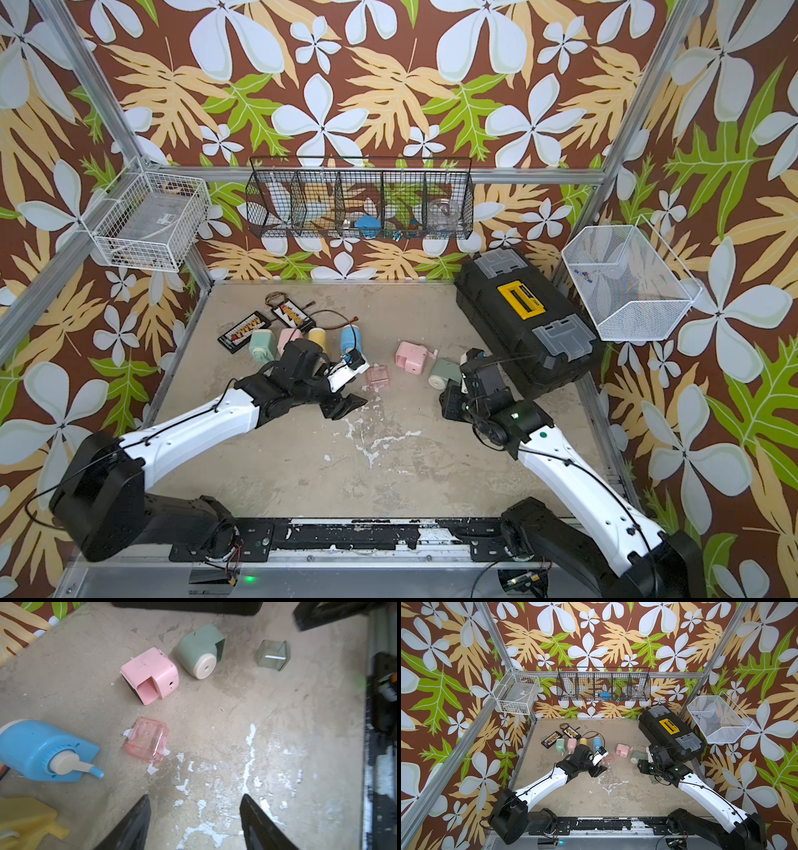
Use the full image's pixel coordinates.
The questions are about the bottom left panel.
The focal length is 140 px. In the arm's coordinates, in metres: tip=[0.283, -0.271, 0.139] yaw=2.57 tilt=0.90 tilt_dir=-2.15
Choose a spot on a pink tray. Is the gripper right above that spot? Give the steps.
Pink tray: pixel (147, 739)
Where the gripper would land: (197, 796)
Error right in the image ≈ -0.086 m
Error up in the image ≈ 0.082 m
Image right, in the arm's axes = (cos(yaw), sin(yaw)) = (cos(2.57), sin(2.57)) = (-0.841, 0.541)
Image up, in the arm's axes = (-sin(yaw), cos(yaw)) = (-0.541, -0.841)
Move = error right · image right + error up · image up = -0.086 · (-0.841, 0.541) + 0.082 · (-0.541, -0.841) = (0.028, -0.115) m
New position = tip + move = (0.283, -0.271) + (0.028, -0.115) = (0.311, -0.386) m
Length of the move = √(0.028² + (-0.115)²) = 0.118 m
Lined up (within 0.02 m)? 0.118 ≥ 0.02, so no
